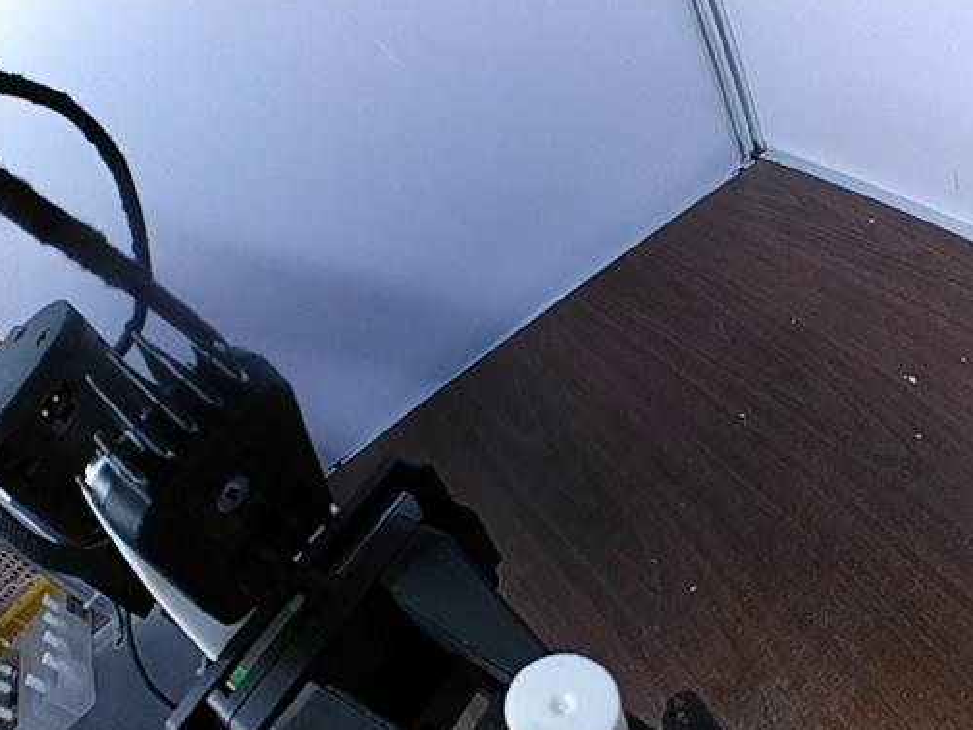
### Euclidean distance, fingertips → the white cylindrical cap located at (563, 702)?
0.018 meters.

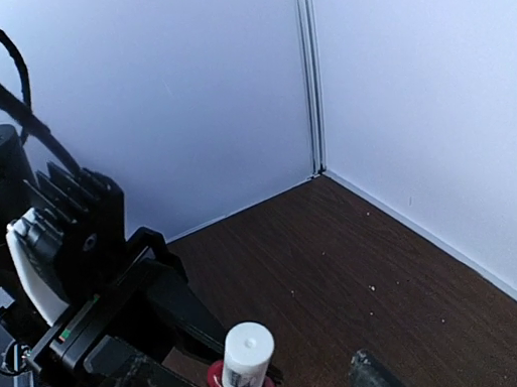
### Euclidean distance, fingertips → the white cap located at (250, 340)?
0.010 meters.

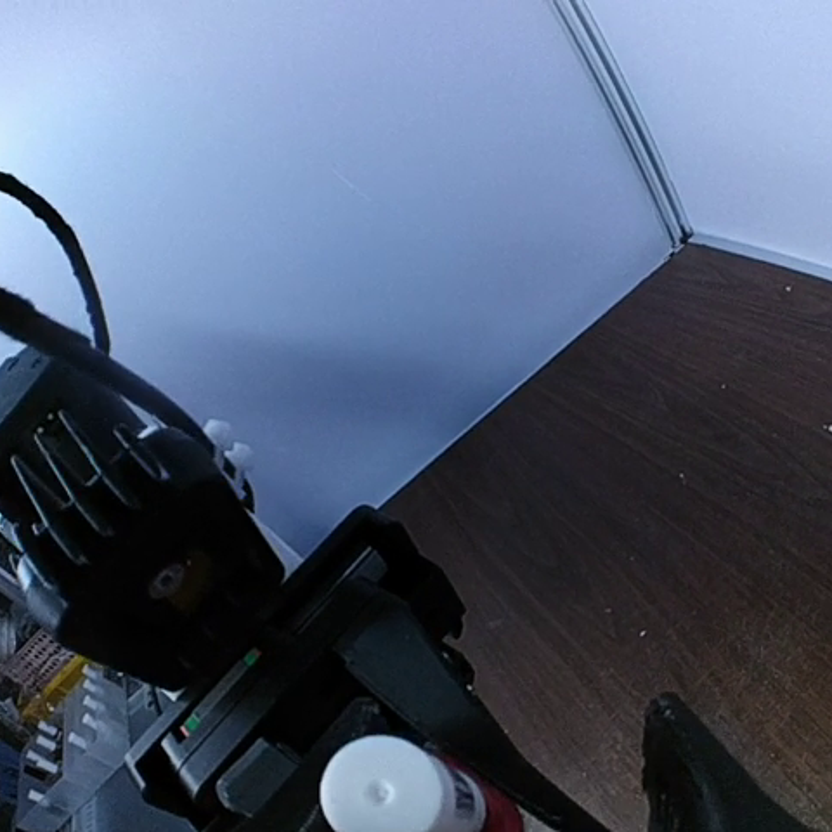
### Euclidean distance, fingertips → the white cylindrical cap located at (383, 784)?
0.036 meters.

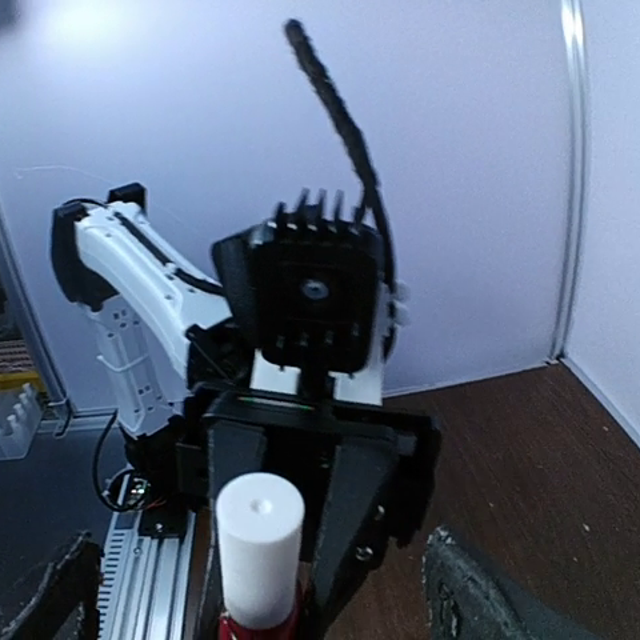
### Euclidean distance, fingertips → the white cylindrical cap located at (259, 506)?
0.030 meters.

